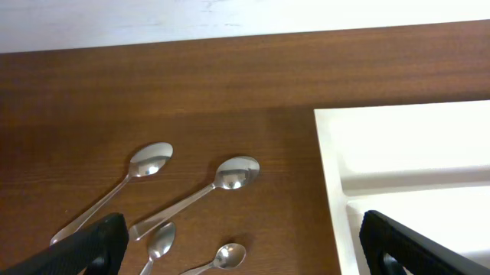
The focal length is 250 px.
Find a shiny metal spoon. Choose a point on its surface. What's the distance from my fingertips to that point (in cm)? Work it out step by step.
Where the fingertips would meet: pixel (243, 225), depth ~ 9.5 cm
Shiny metal spoon: pixel (162, 241), depth ~ 30.6 cm
Ahead = object depth - fingertip depth = 30.6 - 9.5 = 21.1 cm
Right of the fingertips ~ -10.2 cm
Down from the fingertips ~ 9.4 cm
Straight-line distance = sqrt(ahead**2 + right**2 + down**2) = sqrt(21.1**2 + (-10.2)**2 + 9.4**2) = 25.3 cm
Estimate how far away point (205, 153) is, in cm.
35.5
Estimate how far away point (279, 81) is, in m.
0.404
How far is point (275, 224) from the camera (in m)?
0.315
